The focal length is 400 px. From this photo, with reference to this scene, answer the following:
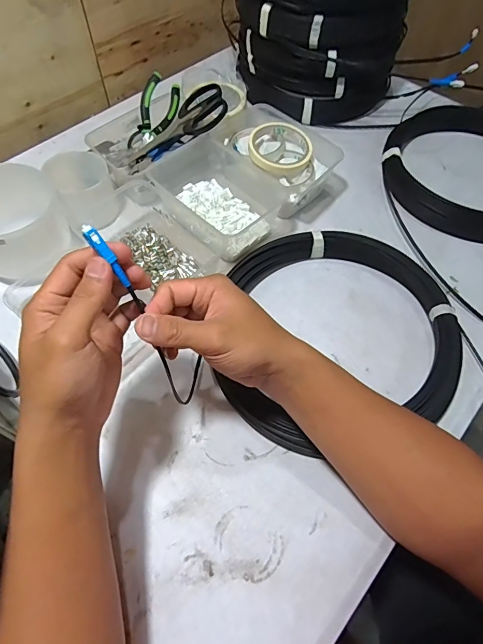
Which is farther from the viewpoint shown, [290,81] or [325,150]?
[290,81]

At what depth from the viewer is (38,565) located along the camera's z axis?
0.252 meters

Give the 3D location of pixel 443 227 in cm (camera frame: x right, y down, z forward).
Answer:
(29.5, -13.7, 57.8)

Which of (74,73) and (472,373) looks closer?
(472,373)

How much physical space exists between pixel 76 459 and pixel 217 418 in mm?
184

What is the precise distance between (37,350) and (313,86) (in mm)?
624

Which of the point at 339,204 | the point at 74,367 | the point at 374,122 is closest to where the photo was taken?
the point at 74,367

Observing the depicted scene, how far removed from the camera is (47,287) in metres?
0.273

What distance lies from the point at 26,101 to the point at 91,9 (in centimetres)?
20.3

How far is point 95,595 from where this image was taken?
10.63 inches

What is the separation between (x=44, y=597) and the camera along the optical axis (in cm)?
24.8

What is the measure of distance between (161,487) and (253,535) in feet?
0.330

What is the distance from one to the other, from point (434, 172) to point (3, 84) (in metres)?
0.747

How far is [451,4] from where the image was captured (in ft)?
3.583

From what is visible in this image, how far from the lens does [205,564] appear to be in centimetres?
36.3

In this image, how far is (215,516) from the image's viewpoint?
1.262 feet

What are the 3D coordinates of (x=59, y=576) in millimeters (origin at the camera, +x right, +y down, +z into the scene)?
(-117, 164, 255)

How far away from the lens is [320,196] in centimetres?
61.5

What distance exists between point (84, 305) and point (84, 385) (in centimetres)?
5.2

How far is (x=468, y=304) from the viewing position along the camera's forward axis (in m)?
0.502

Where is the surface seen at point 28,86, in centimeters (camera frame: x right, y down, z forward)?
(-38.3, -42.5, 71.5)

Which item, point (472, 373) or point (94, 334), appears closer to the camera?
point (94, 334)

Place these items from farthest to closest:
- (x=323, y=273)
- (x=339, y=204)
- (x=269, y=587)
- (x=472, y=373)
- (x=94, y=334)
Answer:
1. (x=339, y=204)
2. (x=323, y=273)
3. (x=472, y=373)
4. (x=269, y=587)
5. (x=94, y=334)
